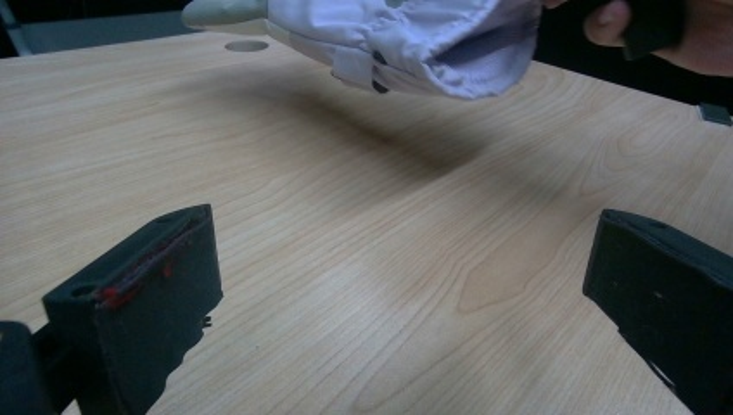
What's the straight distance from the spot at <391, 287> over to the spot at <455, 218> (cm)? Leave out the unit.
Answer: 6.3
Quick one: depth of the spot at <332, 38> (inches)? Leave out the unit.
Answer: 8.7
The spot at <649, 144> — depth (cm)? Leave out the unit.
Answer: 28.9
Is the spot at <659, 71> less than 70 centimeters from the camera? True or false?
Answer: true
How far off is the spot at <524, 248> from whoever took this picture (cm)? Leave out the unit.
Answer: 19.1
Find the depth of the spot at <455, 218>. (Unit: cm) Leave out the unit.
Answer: 20.6
